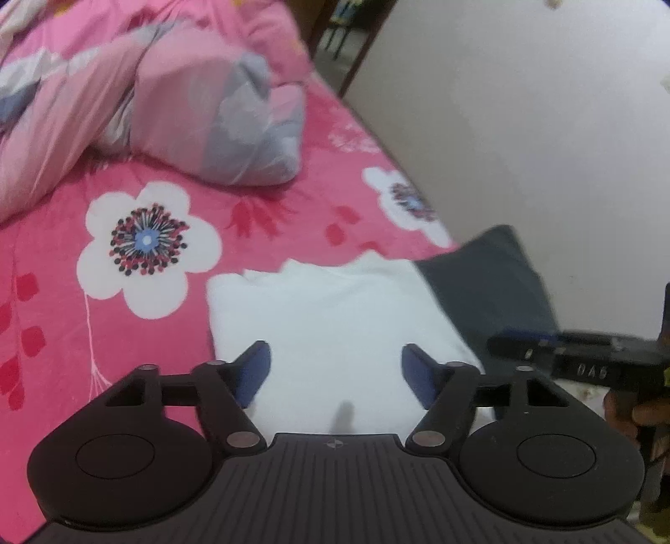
Work out which of the surface at <356, 88> and the surface at <430, 438> is closer to the camera.
[1] the surface at <356, 88>
[2] the surface at <430, 438>
Answer: 2
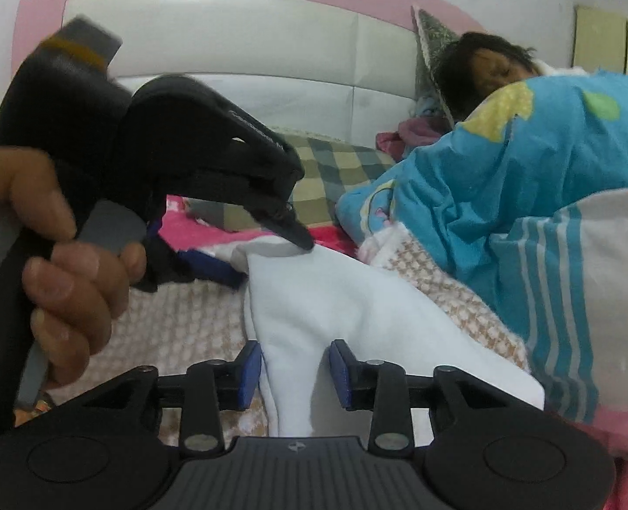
Work out which of the surface at <364, 94> and the surface at <475, 400> is closer to the camera.
[1] the surface at <364, 94>
[2] the surface at <475, 400>
Answer: 2
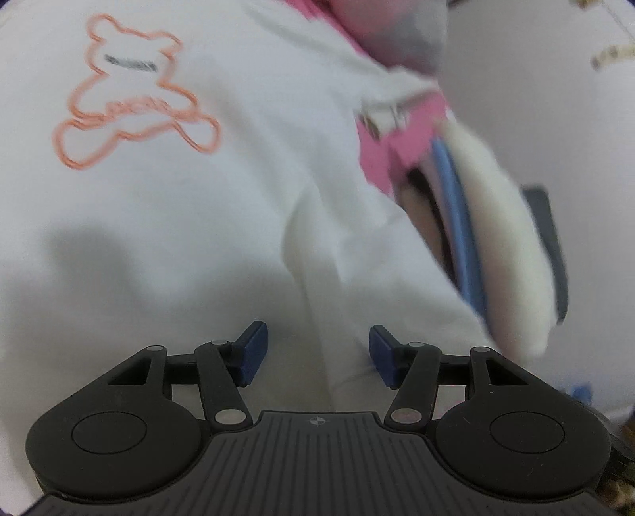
Work out which of the surface at <517, 435> and the surface at <493, 291> is closer to the camera.
[1] the surface at <493, 291>
[2] the surface at <517, 435>
Answer: 2
